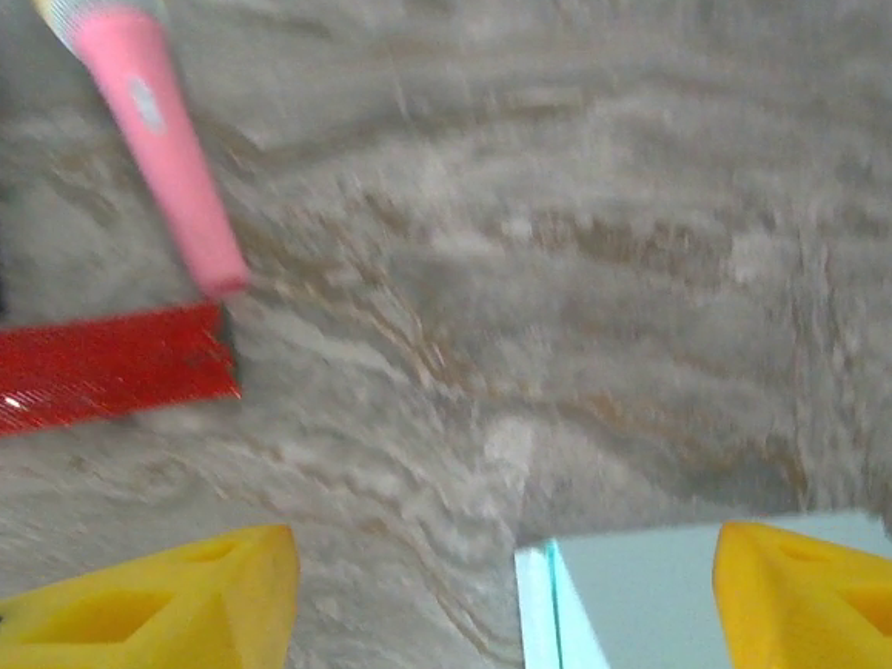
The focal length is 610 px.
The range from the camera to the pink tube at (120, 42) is 26.0 cm.
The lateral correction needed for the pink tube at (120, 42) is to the left.
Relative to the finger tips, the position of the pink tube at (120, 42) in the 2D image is higher.
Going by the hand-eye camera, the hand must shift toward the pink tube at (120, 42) up.
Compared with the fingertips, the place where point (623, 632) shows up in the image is lower.
